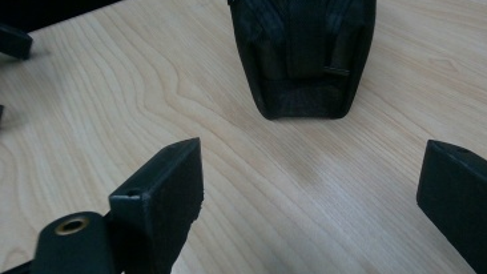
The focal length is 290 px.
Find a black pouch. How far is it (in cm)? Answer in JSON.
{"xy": [300, 52], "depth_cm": 14.2}
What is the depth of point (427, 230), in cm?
13.5
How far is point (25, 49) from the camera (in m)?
0.254
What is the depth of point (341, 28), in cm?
14.2
